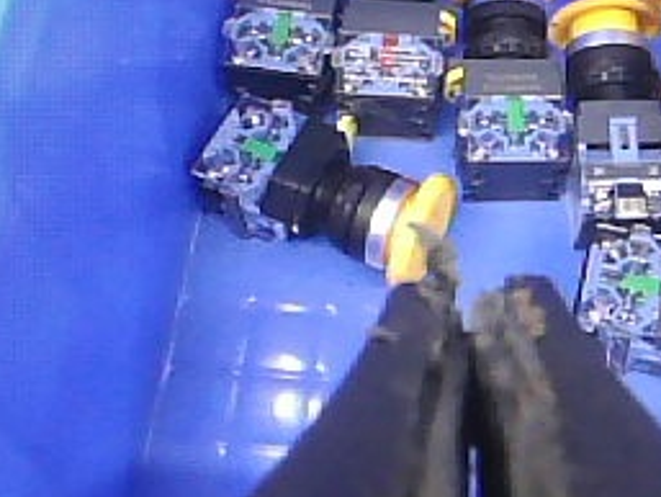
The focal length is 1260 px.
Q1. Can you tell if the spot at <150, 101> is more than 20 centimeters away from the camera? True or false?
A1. True.

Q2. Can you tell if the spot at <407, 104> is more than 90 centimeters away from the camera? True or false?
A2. False.

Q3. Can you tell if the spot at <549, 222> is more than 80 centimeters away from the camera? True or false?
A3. False.

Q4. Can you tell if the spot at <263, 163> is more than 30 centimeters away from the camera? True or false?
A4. True.

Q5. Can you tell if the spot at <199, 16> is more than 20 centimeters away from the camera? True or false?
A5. True.

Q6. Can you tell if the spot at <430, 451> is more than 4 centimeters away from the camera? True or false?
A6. True.

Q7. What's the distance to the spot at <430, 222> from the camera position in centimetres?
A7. 38.6

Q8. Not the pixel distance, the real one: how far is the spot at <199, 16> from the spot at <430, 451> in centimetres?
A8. 32.2

